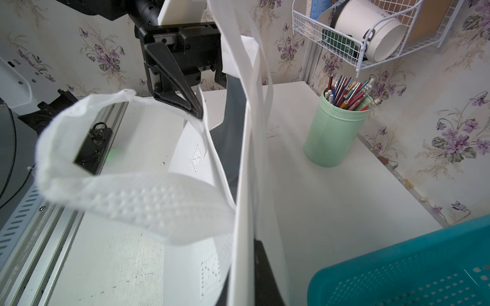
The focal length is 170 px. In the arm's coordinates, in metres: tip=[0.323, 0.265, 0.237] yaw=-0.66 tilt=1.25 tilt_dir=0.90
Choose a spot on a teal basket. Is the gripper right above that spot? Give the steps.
Teal basket: pixel (432, 270)
Where the gripper would land: (241, 304)
Error right in the picture ≈ 0.316 m
Error up in the picture ≈ 0.043 m
Picture right, in the arm's axes = (cos(yaw), sin(yaw)) = (cos(-0.66), sin(-0.66)) = (0.790, -0.613)
Picture up, in the arm's axes = (-sin(yaw), cos(yaw)) = (0.613, 0.790)
Move = error right × picture right + error up × picture up = 0.316 × (0.790, -0.613) + 0.043 × (0.613, 0.790) = (0.276, -0.160) m
Target = tip + move = (0.323, 0.265) + (0.276, -0.160) = (0.599, 0.105) m
Length of the move = √(0.276² + (-0.160)²) = 0.319 m
Lined up (within 0.02 m)? 0.319 ≥ 0.02, so no
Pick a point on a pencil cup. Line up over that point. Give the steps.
Pencil cup: pixel (337, 123)
Where the gripper would land: (241, 304)
Error right in the picture ≈ 0.188 m
Error up in the picture ≈ 0.261 m
Picture right, in the arm's axes = (cos(yaw), sin(yaw)) = (cos(-0.66), sin(-0.66)) = (0.790, -0.613)
Picture up, in the arm's axes = (-sin(yaw), cos(yaw)) = (0.613, 0.790)
Move = error right × picture right + error up × picture up = 0.188 × (0.790, -0.613) + 0.261 × (0.613, 0.790) = (0.309, 0.091) m
Target = tip + move = (0.323, 0.265) + (0.309, 0.091) = (0.632, 0.356) m
Length of the move = √(0.309² + 0.091²) = 0.322 m
Lined up to begin with (within 0.02 m)? 0.322 ≥ 0.02, so no
